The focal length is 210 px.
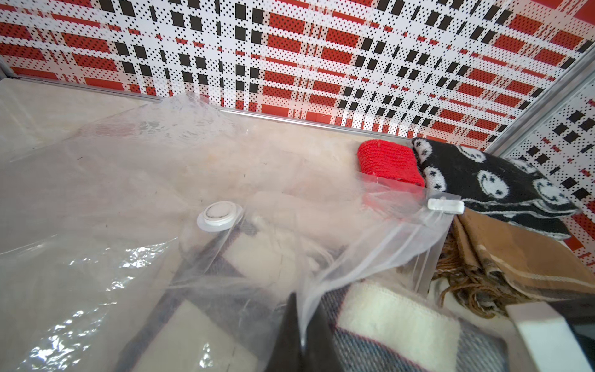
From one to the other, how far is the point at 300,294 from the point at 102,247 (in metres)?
0.282

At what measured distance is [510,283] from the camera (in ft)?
0.937

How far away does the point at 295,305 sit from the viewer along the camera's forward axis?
8.4cm

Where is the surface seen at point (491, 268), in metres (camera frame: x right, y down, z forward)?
(0.260, 0.103, 0.281)

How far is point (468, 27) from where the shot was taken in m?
0.429

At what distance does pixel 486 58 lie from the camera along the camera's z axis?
1.553 feet

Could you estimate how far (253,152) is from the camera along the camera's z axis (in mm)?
408

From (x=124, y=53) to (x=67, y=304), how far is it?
42.6 cm

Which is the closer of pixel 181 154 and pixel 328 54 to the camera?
pixel 181 154

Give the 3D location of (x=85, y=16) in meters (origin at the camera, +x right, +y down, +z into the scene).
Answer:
(-0.372, -0.279, 0.373)

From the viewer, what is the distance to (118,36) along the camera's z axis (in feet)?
1.308

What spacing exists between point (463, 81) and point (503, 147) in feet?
0.922

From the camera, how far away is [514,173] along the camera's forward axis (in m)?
0.442

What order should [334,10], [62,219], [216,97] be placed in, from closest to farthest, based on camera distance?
[62,219], [334,10], [216,97]

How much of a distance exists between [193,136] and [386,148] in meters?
0.378

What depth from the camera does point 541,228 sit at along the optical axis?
0.407m

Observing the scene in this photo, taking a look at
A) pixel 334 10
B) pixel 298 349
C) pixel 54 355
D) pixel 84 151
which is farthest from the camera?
pixel 334 10

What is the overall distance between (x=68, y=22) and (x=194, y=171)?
34.4cm

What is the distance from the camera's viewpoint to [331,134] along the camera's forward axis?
503 millimetres

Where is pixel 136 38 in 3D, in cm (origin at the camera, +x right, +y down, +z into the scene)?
(-30.7, -26.4, 40.4)

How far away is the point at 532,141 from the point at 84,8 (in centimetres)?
105.4

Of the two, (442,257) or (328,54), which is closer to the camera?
(442,257)
